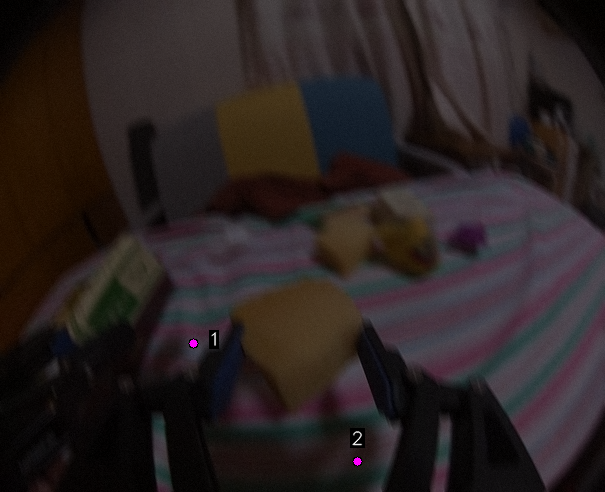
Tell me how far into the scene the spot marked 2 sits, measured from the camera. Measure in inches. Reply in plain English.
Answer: 4.2 inches, roughly.
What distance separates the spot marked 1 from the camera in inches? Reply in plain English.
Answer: The depth is 8.6 inches.
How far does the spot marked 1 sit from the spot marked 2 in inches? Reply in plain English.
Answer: Estimated: 7.5 inches.
